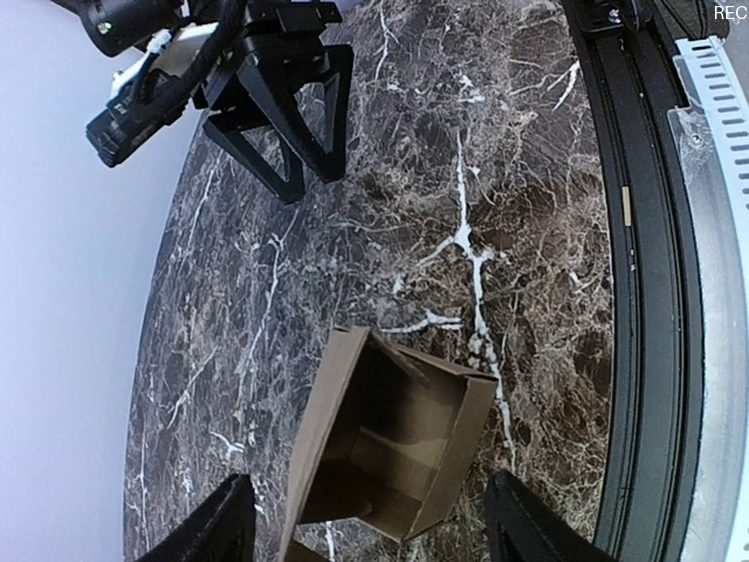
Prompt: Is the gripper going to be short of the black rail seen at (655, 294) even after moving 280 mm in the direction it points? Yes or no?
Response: no

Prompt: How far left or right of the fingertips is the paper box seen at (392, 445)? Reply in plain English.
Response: Measured sideways from the fingers, the position of the paper box seen at (392, 445) is 18 mm right.

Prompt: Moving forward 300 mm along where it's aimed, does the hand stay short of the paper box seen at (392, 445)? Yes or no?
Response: no

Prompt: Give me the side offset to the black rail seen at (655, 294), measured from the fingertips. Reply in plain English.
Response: The left/right displacement of the black rail seen at (655, 294) relative to the tool tip is 177 mm right.

